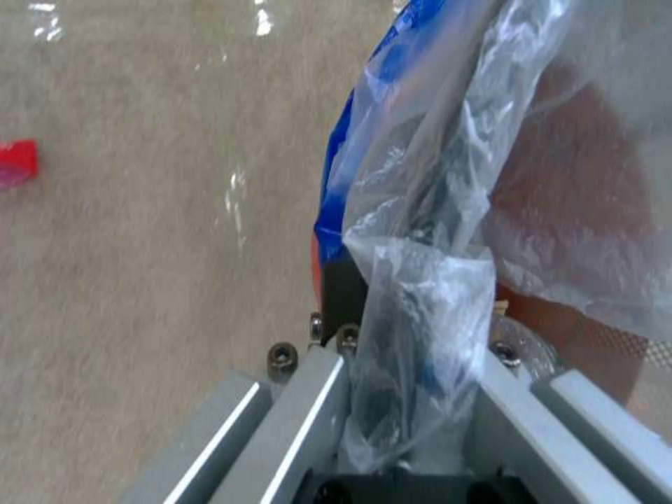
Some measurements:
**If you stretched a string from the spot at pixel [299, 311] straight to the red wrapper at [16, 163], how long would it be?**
Approximately 34.3 centimetres

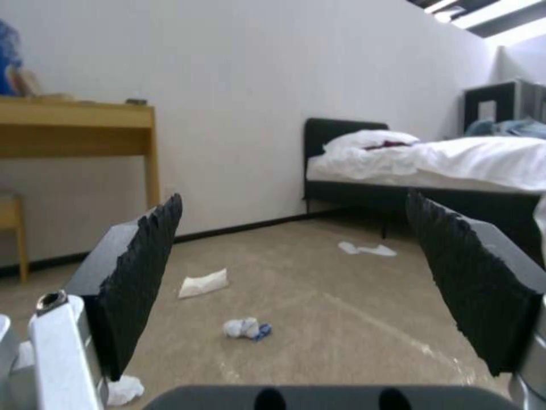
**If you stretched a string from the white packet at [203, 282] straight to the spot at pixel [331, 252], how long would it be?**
Approximately 94.8 centimetres

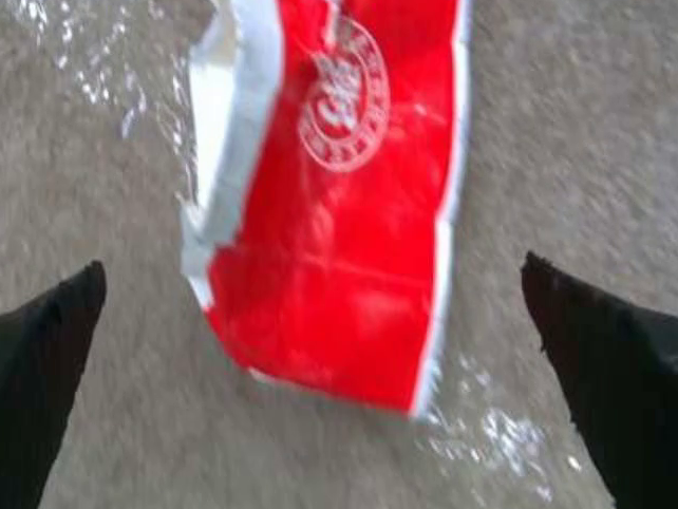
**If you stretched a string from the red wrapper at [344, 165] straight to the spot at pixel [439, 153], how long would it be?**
Approximately 3.6 centimetres

